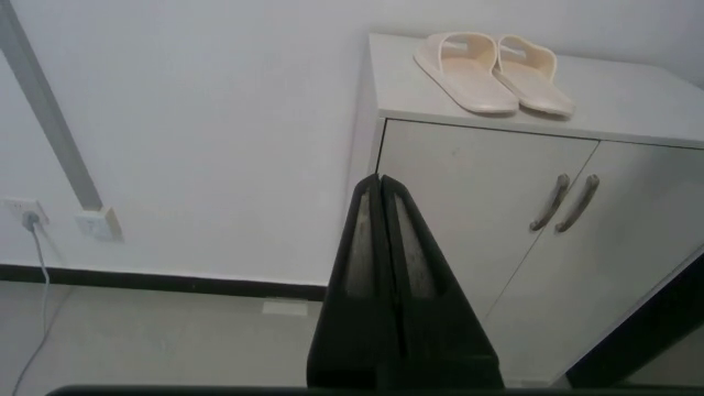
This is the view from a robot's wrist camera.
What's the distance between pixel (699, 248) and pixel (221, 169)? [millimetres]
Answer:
689 millimeters
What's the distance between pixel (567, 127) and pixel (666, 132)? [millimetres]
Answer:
112 millimeters
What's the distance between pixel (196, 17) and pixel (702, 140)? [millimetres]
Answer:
599 millimeters
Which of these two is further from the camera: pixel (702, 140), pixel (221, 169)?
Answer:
pixel (221, 169)
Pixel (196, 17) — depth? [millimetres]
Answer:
479 millimeters
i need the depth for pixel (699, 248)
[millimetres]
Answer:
440 millimeters
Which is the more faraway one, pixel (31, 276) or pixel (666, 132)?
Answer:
pixel (31, 276)
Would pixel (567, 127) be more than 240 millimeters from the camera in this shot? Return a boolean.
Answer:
true
